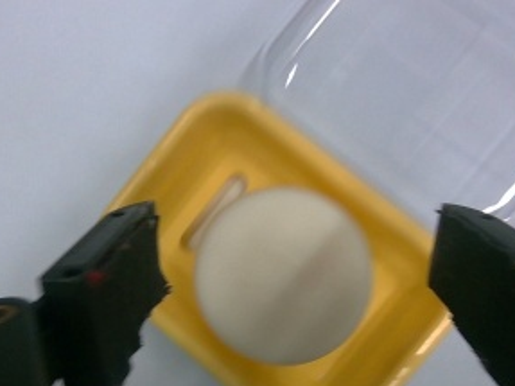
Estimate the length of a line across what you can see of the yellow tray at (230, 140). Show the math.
Actual span: about 12.7 cm
Opposite edges: (144, 164), (408, 377)
Span in pixels = sqrt((408 - 144)^2 + (377 - 164)^2) = 339 px
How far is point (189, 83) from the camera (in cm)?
19.0
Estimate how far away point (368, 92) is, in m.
0.18
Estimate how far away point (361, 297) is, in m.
0.12
